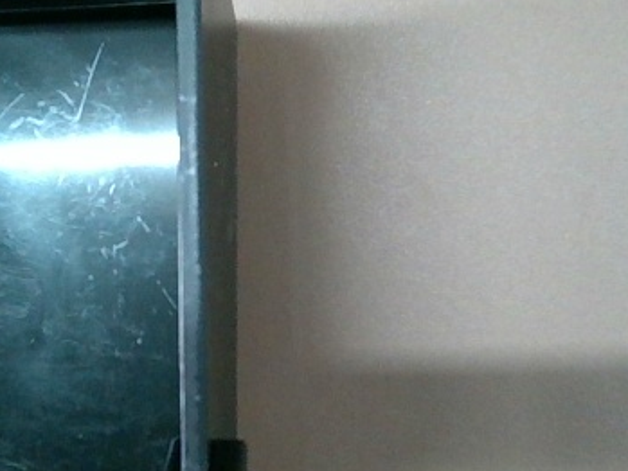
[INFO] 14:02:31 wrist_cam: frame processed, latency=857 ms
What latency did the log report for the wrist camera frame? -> 857 ms
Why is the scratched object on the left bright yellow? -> It isn't yellow; it's black or very dark.
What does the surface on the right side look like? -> A plain, beige-brown surface
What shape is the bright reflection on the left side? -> It is a straight horizontal band.
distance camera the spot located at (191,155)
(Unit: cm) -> ~10.5 centimeters
